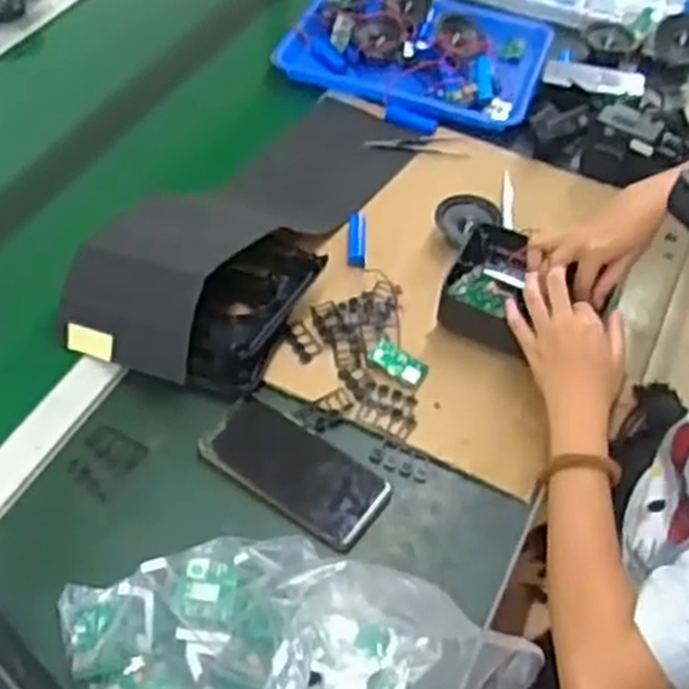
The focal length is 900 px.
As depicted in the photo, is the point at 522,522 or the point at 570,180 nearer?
the point at 522,522

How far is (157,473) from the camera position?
80.0 cm

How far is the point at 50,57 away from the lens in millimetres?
1227

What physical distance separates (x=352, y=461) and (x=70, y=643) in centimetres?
27.6

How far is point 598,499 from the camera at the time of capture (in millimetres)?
721

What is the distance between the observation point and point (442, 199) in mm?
1033

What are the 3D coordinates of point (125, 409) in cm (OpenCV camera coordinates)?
(-20.2, 6.0, 83.4)

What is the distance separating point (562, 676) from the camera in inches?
26.84

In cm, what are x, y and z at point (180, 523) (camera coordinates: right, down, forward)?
(-14.2, 15.4, 78.0)

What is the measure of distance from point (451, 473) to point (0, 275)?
1.862ft

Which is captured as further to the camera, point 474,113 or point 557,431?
point 474,113

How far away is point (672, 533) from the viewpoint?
878 millimetres

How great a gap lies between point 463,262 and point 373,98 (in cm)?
36.2

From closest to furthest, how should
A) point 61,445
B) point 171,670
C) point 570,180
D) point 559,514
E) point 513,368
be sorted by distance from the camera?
1. point 171,670
2. point 559,514
3. point 61,445
4. point 513,368
5. point 570,180

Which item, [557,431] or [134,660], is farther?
[557,431]

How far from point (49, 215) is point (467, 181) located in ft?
1.716

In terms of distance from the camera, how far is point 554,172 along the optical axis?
112.7 cm

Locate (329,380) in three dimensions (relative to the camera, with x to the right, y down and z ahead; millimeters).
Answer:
(-15, 34, 868)

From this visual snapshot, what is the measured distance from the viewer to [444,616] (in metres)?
0.580

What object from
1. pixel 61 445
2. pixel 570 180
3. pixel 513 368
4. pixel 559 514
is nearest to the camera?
pixel 559 514

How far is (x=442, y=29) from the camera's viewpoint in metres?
1.185

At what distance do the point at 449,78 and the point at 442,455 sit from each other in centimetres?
56.7

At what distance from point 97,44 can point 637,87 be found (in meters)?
0.731
